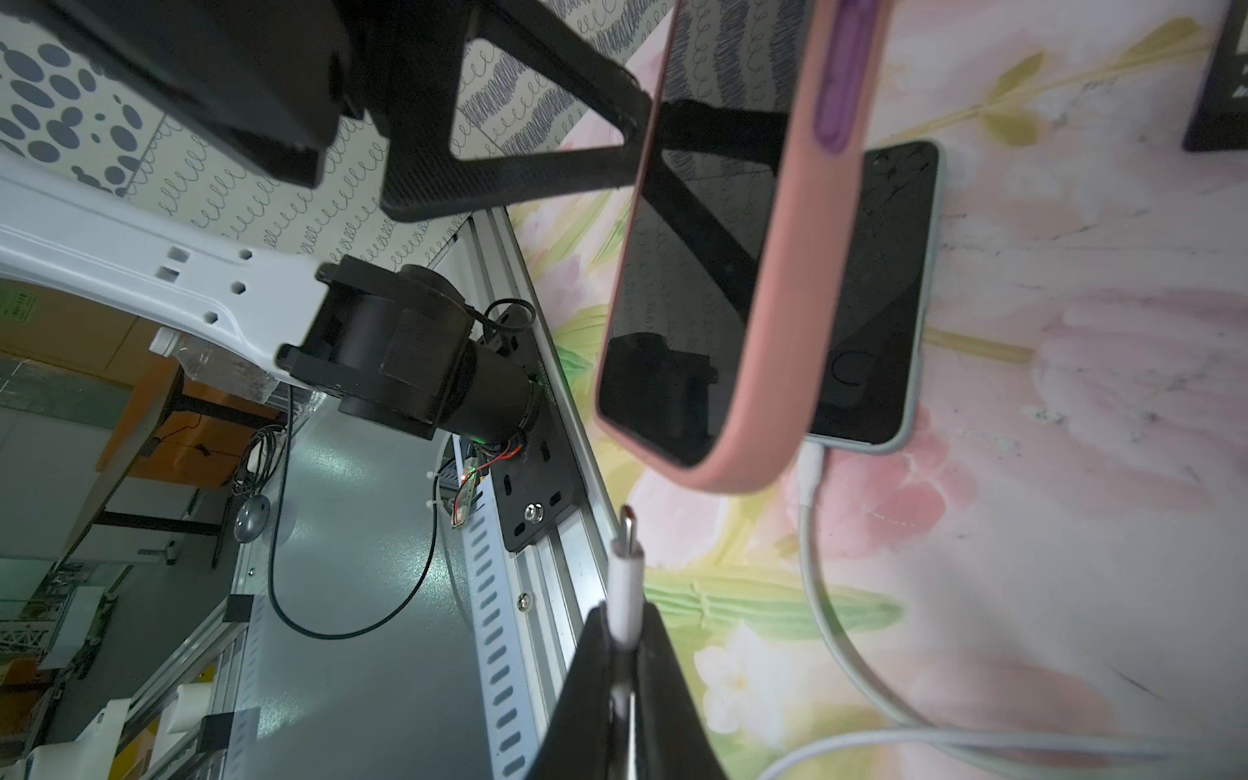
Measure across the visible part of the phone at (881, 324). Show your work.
Physical span: about 15.1 cm
Edge pixels: (856, 451), (918, 141)
Span in the image = sqrt((918 - 856)^2 + (451 - 141)^2) = 316 px
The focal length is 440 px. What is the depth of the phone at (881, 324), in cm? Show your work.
Distance = focal length * physical span / span in the image = 440 * 15.1 / 316 = 21.0 cm
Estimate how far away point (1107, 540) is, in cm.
14.4
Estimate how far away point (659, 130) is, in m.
0.110
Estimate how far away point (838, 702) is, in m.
0.172
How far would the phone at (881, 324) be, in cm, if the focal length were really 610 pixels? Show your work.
Distance = focal length * physical span / span in the image = 610 * 15.1 / 316 = 29.1 cm
